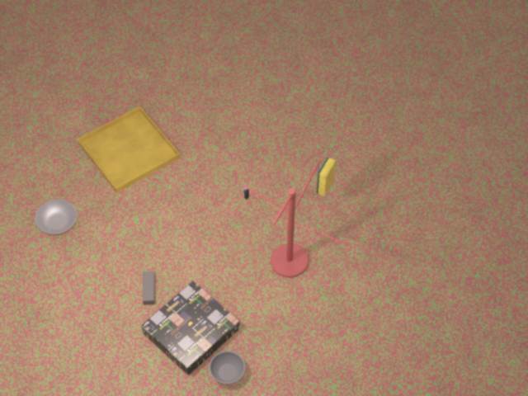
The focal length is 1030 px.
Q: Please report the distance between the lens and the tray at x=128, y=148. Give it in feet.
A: about 10.4 ft
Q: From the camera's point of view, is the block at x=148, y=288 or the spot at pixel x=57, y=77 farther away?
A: the spot at pixel x=57, y=77
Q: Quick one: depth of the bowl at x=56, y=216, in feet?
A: about 9.9 ft
